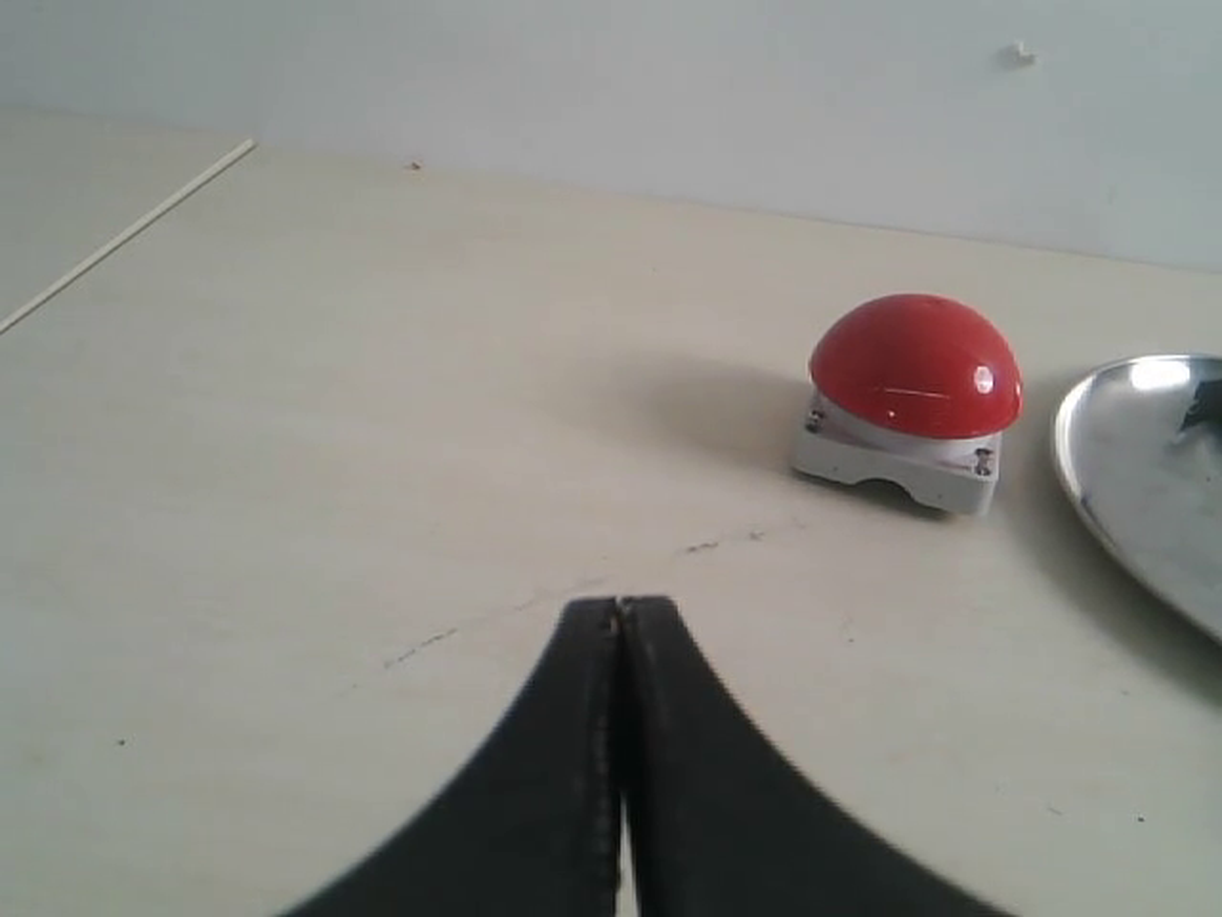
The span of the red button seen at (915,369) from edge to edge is 88 millimeters.
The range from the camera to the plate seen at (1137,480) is 442 millimeters.
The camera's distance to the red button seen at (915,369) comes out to 398 millimeters.
